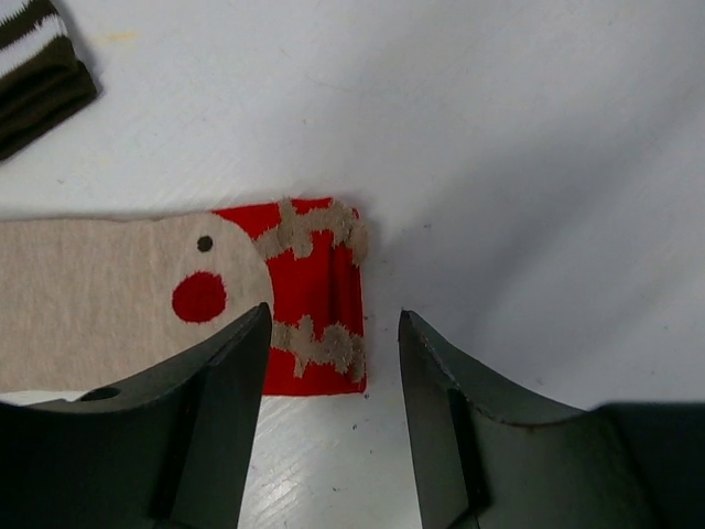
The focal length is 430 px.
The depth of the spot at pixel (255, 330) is 5.0 inches.
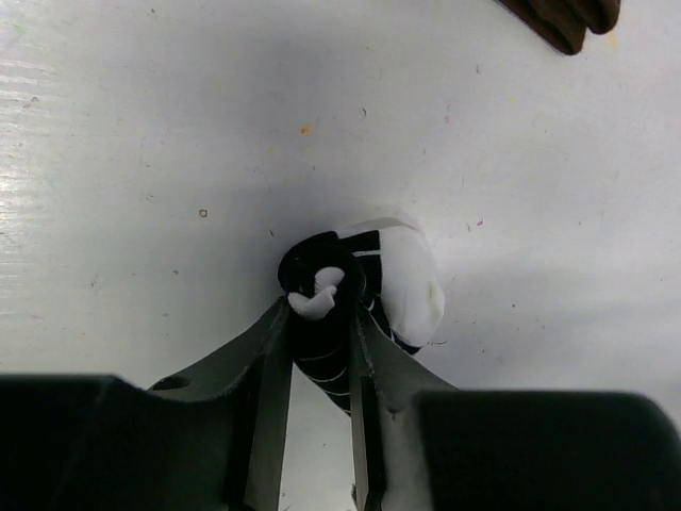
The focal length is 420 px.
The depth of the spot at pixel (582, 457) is 1.2 inches.
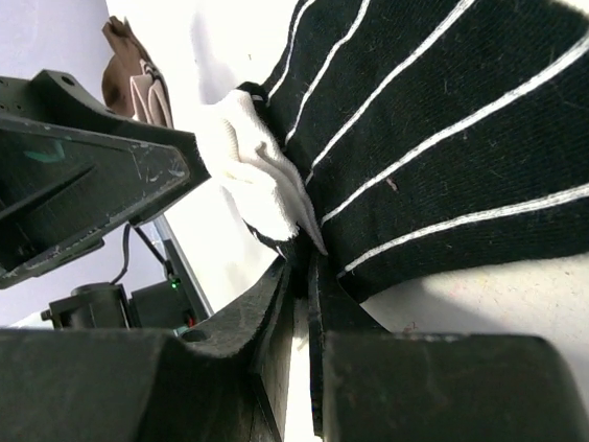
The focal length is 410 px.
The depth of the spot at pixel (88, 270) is 30.2 inches.
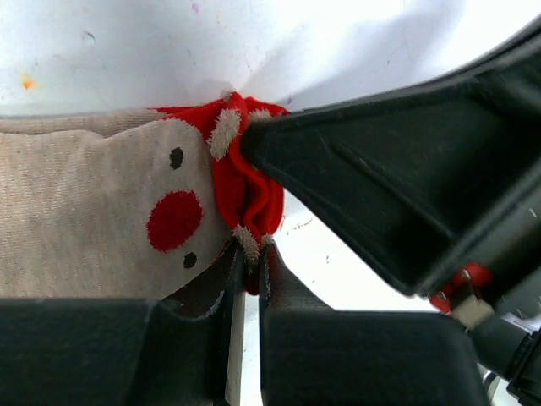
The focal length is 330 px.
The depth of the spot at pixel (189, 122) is 4.8 inches.
